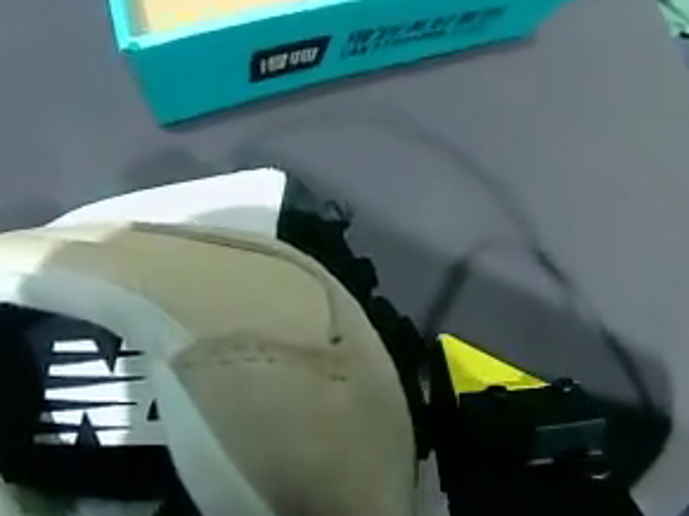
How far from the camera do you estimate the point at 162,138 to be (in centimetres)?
37.7

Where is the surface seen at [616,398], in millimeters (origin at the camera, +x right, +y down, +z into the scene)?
(274, 159, 455)

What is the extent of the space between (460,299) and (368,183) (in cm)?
12.7

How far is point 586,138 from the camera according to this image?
0.465 m

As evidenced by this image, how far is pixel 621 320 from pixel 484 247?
0.596 feet

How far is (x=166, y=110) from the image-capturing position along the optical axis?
0.345 m

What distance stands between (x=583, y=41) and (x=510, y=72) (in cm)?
11.9

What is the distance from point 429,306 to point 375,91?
7.52 inches

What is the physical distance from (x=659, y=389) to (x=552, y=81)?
14.30 inches

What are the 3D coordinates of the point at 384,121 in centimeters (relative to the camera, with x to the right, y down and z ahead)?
(3.4, -11.6, 41.8)

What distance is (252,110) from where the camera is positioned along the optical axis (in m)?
0.394

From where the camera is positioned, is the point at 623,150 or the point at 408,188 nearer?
the point at 408,188

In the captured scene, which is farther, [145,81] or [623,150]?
[623,150]

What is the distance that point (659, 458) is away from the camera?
0.465 m

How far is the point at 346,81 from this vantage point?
0.412 m

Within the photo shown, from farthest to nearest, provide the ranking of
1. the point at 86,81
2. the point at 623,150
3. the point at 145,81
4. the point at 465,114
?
the point at 623,150
the point at 465,114
the point at 86,81
the point at 145,81

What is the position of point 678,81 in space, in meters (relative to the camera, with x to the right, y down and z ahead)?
(0.424, -0.208, 0.507)

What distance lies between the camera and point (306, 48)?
12.64 inches

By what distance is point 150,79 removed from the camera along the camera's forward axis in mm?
284

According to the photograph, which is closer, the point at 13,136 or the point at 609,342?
the point at 13,136

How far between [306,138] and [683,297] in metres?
0.451

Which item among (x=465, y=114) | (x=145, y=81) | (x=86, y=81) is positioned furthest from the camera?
(x=465, y=114)

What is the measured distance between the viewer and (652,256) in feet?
1.558
